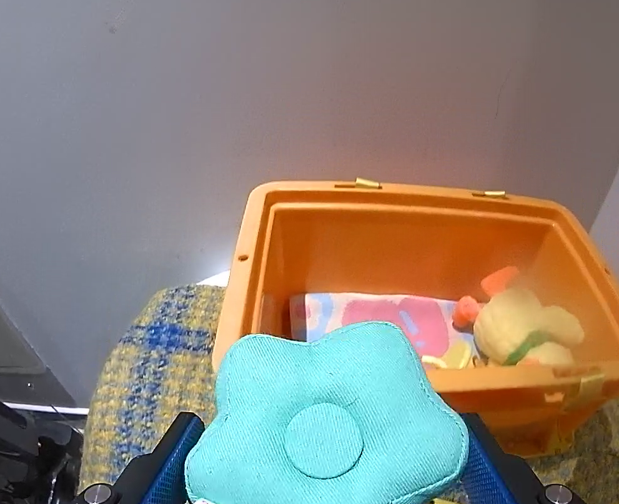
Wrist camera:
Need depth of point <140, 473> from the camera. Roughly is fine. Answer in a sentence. I'd estimate 0.07 meters.
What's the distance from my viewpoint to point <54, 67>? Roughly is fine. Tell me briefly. Close to 0.28 meters.
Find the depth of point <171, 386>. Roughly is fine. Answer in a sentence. The camera is 0.32 meters from point <171, 386>.
